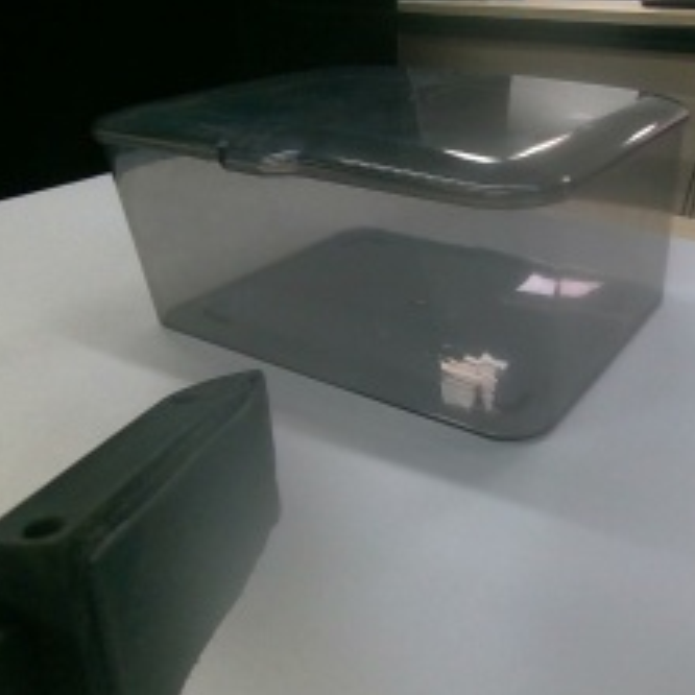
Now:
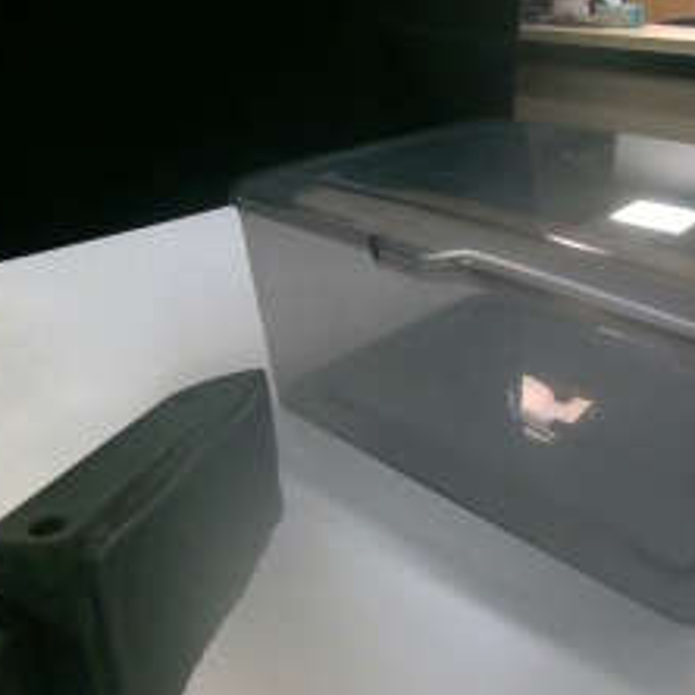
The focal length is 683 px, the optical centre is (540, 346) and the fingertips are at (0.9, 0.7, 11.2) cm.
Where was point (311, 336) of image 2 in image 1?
[187, 262]
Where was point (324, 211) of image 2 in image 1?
[178, 134]
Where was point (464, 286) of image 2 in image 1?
[301, 179]
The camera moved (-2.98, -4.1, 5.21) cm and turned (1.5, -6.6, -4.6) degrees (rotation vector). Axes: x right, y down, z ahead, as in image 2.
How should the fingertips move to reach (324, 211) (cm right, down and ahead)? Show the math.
Match in image 1: (178, 134)
Lens distortion: small
Without the rotation = (178, 134) rotated by (-1.5, 6.6, 4.6) degrees = (292, 140)
Shift in y = 140 − 211 = -71 px
Pixels from centre = 140 − 346 = -206 px
Depth = (focal length × move down − pixels from centre × move ahead) ÷ shift = (683 × (-4.1) − (-206) × 5.21) ÷ (-71) = (-2800.3 − (-1073.26)) ÷ (-71) = -1727.04 ÷ (-71) = 24.3 cm
Right of the camera = (x − centre x) × depth ÷ focal length = (324 − 540) × 24.3 ÷ 683 = -7.7 cm
Down from the camera = (y − centre y) × depth ÷ focal length = (211 − 346) × 24.3 ÷ 683 = -4.8 cm
Offset = (right, down, depth) − fingertips = (-7.7, -4.8, 24.3) − (0.9, 0.7, 11.2) = (-8.6, -5.5, 13.1) cm
Would closing now pinch that exact spot? no
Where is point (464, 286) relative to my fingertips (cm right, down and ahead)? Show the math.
Match in image 1: (301, 179)
Lens distortion: small
Without the rotation = (301, 179) rotated by (-1.5, 6.6, 4.6) degrees = (400, 188)
Shift in y = 188 − 286 = -98 px
Pixels from centre = 188 − 346 = -158 px
Depth = (focal length × move down − pixels from centre × move ahead) ÷ shift = (683 × (-4.1) − (-158) × 5.21) ÷ (-98) = (-2800.3 − (-823.18)) ÷ (-98) = -1977.12 ÷ (-98) = 20.2 cm
Right of the camera = (x − centre x) × depth ÷ focal length = (464 − 540) × 20.2 ÷ 683 = -2.2 cm
Down from the camera = (y − centre y) × depth ÷ focal length = (286 − 346) × 20.2 ÷ 683 = -1.8 cm
Offset = (right, down, depth) − fingertips = (-2.2, -1.8, 20.2) − (0.9, 0.7, 11.2) = (-3.1, -2.5, 9.0) cm
Would closing now pinch that exact spot? no
